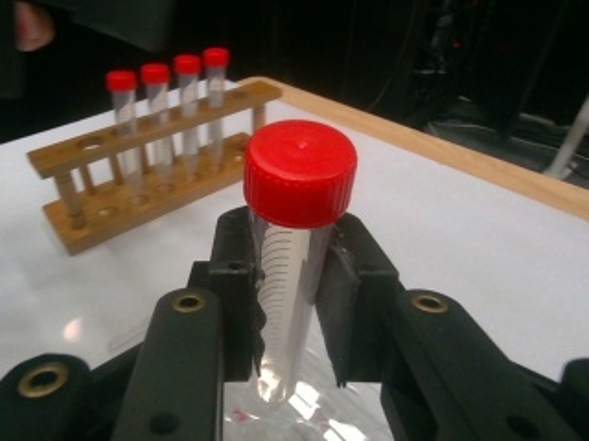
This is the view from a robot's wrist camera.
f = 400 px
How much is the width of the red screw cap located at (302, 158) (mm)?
17 millimeters
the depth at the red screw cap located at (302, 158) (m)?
0.060 meters
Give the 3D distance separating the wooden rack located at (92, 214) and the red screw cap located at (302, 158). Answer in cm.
33.7 centimeters
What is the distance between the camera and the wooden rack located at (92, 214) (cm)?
36.3 centimeters
